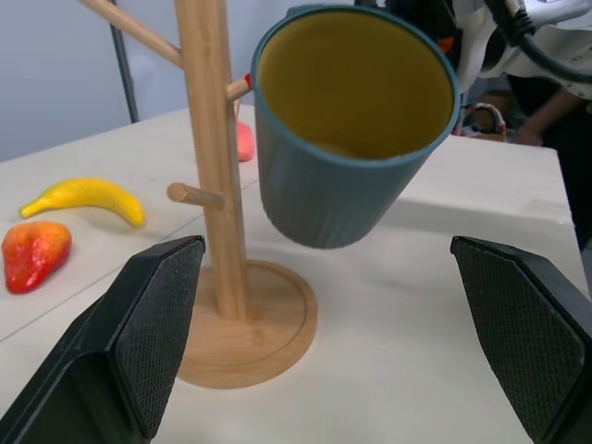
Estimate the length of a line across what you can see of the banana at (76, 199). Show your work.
Physical size ≈ 12.3 cm
Edges: (39, 196), (142, 205)
Size in the image = √((142 − 39)² + (205 − 196)²) = 103 px
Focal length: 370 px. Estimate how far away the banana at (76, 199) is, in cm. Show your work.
Depth = focal length × physical size / size in the image = 370 × 12.3 / 103 = 44.2 cm
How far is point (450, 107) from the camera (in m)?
0.151
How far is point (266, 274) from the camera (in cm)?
31.5
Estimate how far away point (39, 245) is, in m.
0.316
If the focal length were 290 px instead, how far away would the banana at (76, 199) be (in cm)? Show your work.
Depth = focal length × physical size / size in the image = 290 × 12.3 / 103 = 34.6 cm
